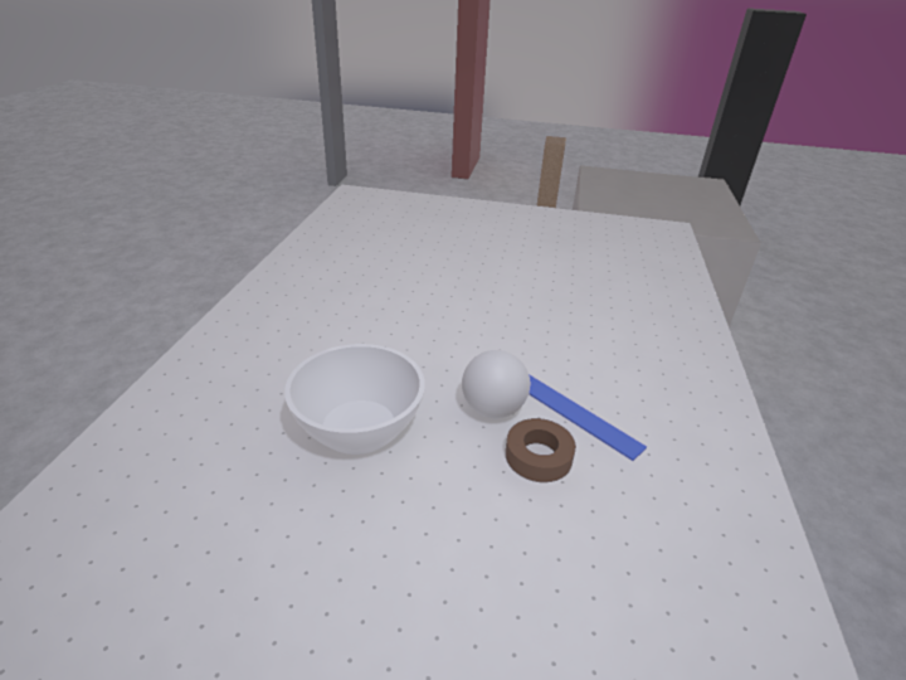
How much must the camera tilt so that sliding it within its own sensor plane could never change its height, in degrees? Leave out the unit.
55

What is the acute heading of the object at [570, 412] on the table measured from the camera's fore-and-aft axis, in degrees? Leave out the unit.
45

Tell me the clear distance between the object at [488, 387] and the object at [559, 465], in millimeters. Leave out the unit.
11

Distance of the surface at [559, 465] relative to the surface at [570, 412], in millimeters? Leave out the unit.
91

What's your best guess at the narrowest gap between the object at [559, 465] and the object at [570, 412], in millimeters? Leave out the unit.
29

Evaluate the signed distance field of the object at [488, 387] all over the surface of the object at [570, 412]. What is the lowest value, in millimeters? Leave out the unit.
21

